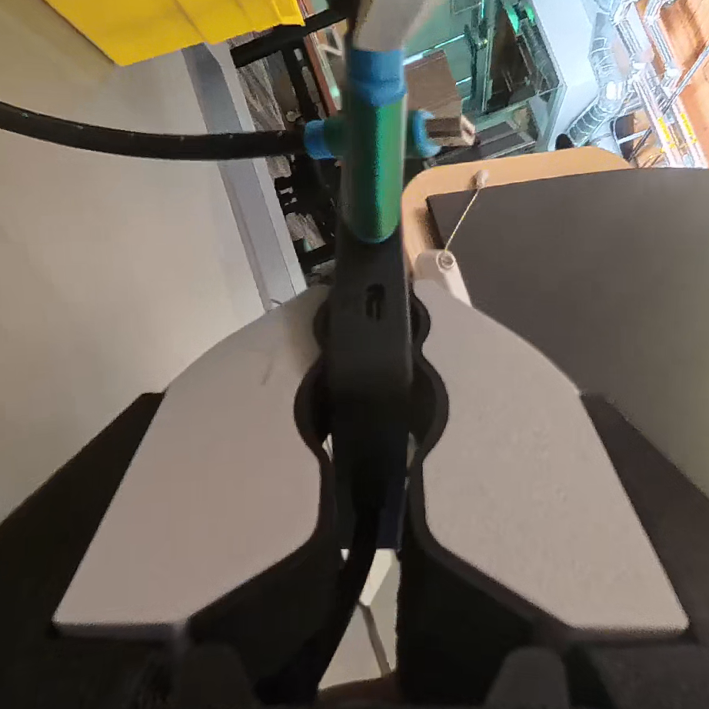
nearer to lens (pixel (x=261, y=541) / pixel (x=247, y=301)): pixel (x=261, y=541)
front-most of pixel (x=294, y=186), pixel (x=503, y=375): pixel (x=503, y=375)
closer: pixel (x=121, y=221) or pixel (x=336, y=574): pixel (x=336, y=574)
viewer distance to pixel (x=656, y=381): 459 millimetres
